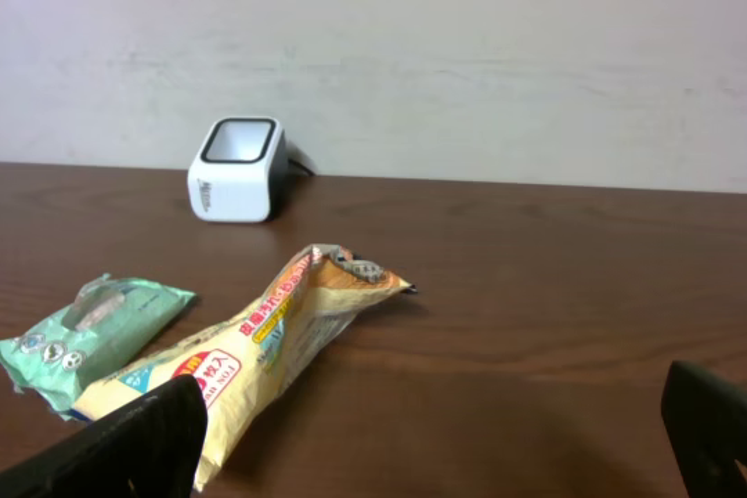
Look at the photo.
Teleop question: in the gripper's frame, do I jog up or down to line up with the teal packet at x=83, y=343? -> down
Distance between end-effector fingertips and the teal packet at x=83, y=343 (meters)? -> 0.295 m
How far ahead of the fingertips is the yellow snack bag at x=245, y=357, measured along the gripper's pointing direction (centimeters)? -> 11.7 cm
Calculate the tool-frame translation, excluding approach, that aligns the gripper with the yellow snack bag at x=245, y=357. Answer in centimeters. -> left by 9.5 cm, down by 7.9 cm
